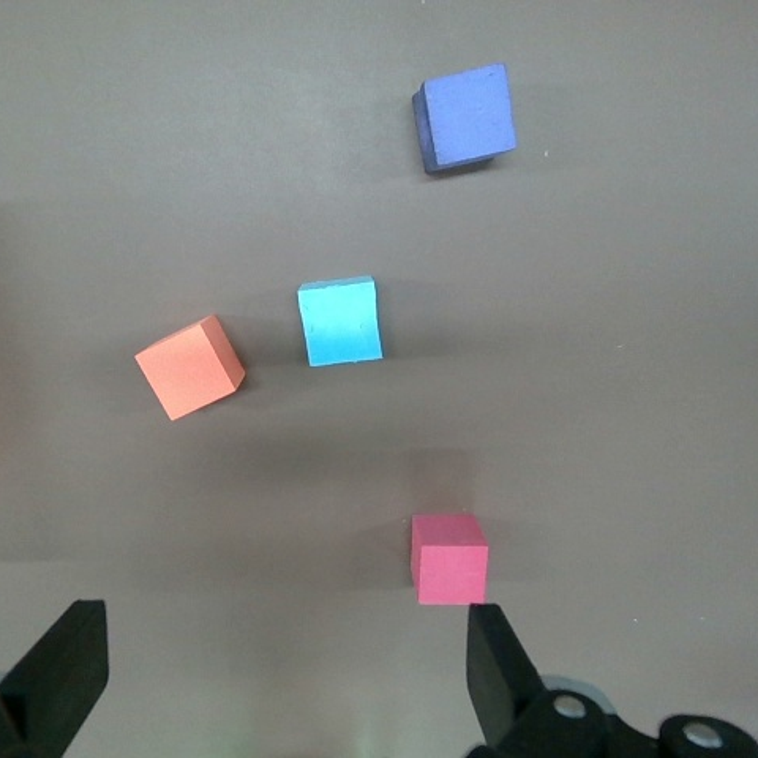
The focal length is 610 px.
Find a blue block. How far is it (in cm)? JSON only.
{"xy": [340, 307], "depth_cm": 47.1}
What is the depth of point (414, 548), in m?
0.57
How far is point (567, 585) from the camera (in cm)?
60.3
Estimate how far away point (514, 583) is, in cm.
60.3
